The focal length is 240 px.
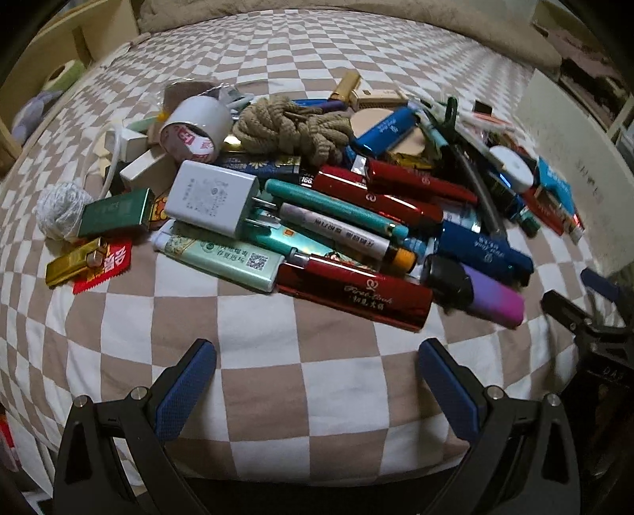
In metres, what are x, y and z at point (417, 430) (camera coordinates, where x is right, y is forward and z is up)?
(0.053, 0.098, -0.082)

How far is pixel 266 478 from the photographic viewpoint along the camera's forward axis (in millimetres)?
89

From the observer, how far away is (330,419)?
0.325 ft

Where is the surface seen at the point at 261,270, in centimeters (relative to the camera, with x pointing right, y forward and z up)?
(-2.7, 12.1, 0.0)

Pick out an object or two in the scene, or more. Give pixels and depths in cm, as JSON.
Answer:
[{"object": "red case", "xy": [353, 295], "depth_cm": 11.6}]

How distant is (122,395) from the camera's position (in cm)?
8.8

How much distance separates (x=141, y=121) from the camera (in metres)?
0.141

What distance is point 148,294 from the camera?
11.3 centimetres

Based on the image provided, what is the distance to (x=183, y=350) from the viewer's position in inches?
4.08

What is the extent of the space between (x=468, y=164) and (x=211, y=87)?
0.200m

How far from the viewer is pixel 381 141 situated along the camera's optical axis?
149mm

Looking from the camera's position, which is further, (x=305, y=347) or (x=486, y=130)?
(x=486, y=130)

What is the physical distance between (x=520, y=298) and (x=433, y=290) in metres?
0.072

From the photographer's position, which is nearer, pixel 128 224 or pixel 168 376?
pixel 168 376

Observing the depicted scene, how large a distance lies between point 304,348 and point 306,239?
0.058 meters

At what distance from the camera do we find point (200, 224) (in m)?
0.115

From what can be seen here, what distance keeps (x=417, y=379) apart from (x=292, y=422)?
65 mm

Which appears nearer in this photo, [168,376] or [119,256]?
[168,376]
